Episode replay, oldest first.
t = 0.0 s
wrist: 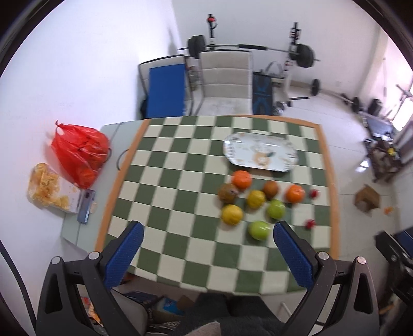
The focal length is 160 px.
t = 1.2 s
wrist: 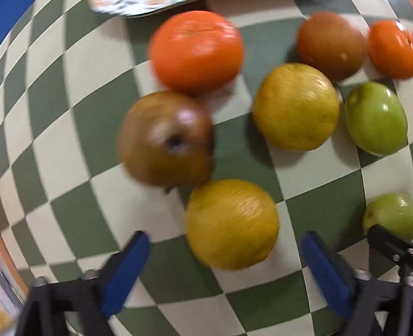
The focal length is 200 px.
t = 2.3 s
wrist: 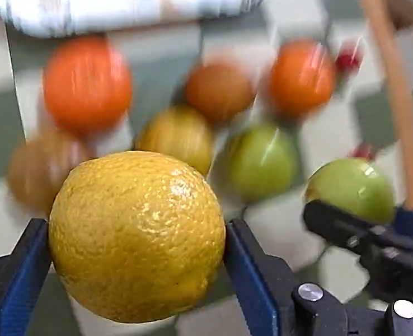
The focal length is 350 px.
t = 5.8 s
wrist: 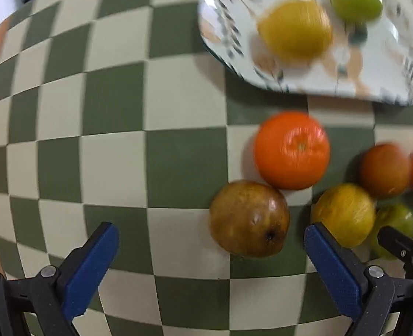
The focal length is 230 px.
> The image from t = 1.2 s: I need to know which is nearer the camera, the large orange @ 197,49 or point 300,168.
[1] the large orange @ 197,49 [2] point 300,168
1
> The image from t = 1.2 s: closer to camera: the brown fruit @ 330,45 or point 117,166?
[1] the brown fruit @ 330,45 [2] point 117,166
1
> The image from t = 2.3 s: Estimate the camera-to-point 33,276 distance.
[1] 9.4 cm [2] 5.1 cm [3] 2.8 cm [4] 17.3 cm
1
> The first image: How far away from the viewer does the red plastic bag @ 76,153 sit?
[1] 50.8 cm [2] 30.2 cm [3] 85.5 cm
1
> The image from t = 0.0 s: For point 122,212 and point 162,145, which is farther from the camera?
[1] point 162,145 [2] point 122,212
1
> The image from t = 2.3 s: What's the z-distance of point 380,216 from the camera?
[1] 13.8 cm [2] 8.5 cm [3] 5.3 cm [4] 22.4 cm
4
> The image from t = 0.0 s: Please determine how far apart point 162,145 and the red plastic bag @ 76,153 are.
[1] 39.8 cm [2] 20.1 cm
1
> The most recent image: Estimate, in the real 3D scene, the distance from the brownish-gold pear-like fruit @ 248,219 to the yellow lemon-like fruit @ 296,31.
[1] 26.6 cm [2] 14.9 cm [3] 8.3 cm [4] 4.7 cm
2
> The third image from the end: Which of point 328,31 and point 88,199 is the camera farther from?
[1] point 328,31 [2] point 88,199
2
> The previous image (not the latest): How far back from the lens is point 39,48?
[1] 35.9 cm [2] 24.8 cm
2
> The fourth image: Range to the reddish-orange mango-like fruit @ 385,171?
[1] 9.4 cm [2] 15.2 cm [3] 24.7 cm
2
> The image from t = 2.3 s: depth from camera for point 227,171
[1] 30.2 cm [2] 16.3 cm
1
